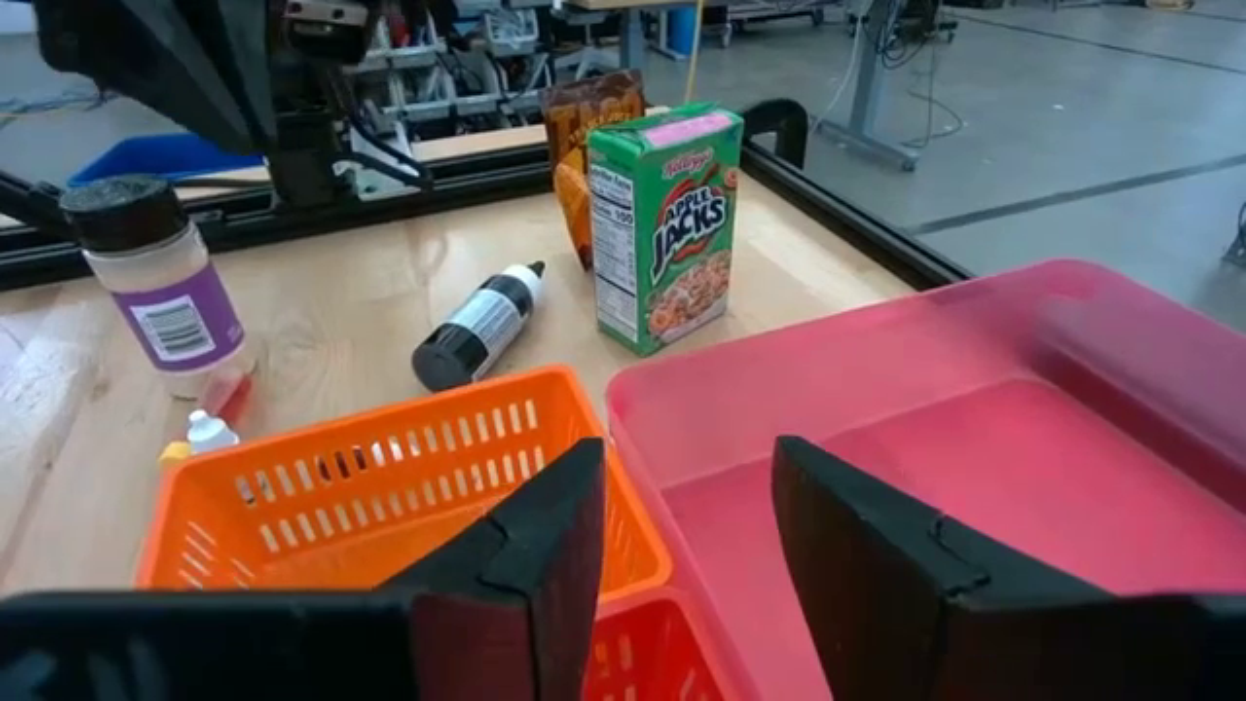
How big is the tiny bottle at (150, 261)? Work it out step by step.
True span ≈ 10.5 cm
Edges: (110, 177), (206, 377)
Span in pixels = √((206 - 110)² + (377 - 177)²) = 222 px
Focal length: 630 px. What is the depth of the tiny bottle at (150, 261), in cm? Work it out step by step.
Depth = focal length · true span / span in pixels = 630 · 10.5 / 222 = 29.8 cm
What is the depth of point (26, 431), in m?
0.325
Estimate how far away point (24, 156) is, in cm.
290.2
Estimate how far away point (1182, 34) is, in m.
4.307
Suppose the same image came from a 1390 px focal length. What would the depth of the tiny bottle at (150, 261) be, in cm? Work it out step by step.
Depth = focal length · true span / span in pixels = 1390 · 10.5 / 222 = 65.7 cm
